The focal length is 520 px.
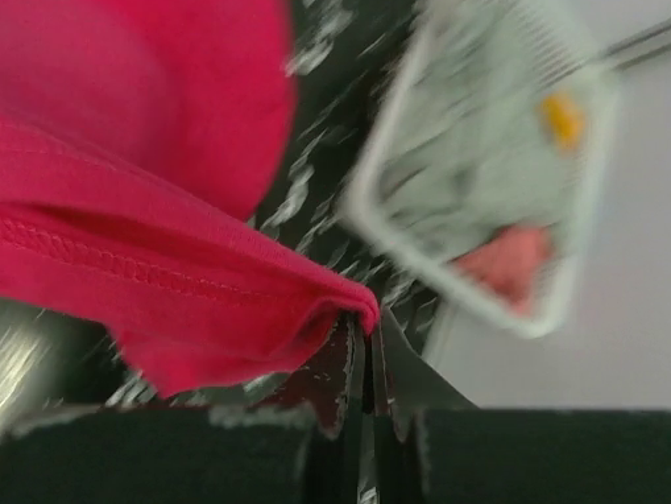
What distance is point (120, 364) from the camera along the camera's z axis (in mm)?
406

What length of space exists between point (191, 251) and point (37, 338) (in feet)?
0.99

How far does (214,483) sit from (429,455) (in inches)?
0.52

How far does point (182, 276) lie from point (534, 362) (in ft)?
1.48

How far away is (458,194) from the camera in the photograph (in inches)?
19.23

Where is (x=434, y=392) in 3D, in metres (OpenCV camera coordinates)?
(0.016, 0.023, 0.083)

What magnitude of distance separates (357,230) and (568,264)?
0.722ft

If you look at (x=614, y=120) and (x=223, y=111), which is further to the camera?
(x=614, y=120)

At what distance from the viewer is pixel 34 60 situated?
35.6 cm

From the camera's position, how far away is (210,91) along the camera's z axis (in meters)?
0.43

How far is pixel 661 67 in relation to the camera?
546 millimetres

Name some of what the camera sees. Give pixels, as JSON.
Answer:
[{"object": "hemmed red cloth", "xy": [145, 193]}]

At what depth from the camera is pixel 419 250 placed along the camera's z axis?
419 millimetres

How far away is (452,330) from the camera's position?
562mm

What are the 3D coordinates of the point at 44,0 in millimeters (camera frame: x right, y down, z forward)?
(-199, -172, 365)

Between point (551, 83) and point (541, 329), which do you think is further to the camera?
point (551, 83)

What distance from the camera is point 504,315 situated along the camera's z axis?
0.46 metres

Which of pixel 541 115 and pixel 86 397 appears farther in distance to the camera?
pixel 541 115
